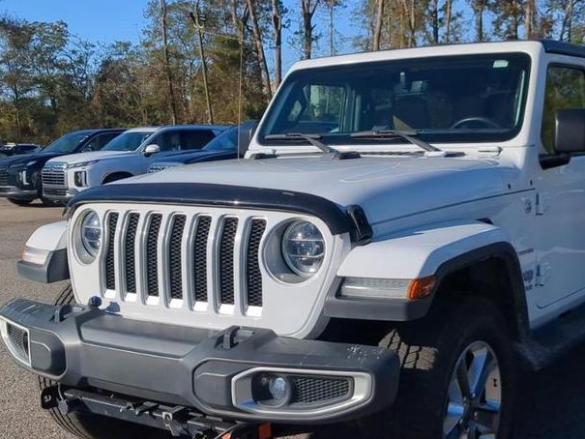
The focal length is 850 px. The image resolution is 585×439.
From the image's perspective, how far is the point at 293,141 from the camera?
191 inches

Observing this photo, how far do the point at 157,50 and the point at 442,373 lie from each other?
46.0 m

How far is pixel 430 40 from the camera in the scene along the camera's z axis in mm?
44557

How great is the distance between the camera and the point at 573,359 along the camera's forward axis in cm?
585

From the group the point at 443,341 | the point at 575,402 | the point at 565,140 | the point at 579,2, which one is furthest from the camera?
the point at 579,2

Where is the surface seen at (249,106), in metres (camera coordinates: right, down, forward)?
(-2.09, -5.57, 42.78)

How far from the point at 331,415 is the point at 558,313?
2168 millimetres

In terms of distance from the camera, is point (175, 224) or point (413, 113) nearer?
point (175, 224)

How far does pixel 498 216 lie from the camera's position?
3.92 meters

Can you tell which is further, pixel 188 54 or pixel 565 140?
pixel 188 54

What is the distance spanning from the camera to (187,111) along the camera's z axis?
156 ft

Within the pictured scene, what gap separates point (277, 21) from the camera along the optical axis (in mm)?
31259

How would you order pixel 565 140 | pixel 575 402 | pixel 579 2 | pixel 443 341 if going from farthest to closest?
1. pixel 579 2
2. pixel 575 402
3. pixel 565 140
4. pixel 443 341

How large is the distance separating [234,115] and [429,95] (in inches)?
1534

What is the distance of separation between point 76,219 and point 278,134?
5.10 ft

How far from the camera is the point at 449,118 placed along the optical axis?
177 inches

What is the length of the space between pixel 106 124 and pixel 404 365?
46.8 m

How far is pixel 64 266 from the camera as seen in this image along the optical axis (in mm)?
3906

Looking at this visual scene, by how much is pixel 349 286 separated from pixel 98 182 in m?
13.5

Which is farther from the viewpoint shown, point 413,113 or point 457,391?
point 413,113

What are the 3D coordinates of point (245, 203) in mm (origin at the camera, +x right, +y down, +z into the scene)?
(-174, -58, 3178)

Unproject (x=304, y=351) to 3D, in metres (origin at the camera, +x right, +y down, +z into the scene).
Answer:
(0.04, 0.45, 2.92)

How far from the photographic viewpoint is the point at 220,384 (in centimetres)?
289
